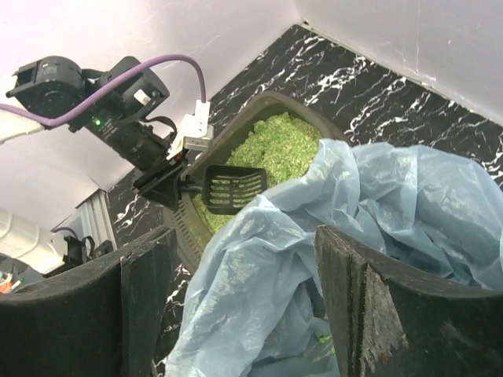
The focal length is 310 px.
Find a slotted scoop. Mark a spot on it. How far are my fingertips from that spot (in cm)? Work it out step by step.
Where the fingertips would meet: at (235, 226), depth ≈ 14.9 cm
Slotted scoop: at (229, 188), depth ≈ 56.3 cm
Forward = object depth - fingertip depth = 56.3 - 14.9 = 41.4 cm
Right of the fingertips ≈ -3.2 cm
Down from the fingertips ≈ -2.3 cm
Distance = sqrt(forward^2 + right^2 + down^2) = sqrt(41.4^2 + (-3.2)^2 + (-2.3)^2) = 41.6 cm
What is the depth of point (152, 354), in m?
0.114
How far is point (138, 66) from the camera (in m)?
0.390
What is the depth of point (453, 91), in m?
0.525
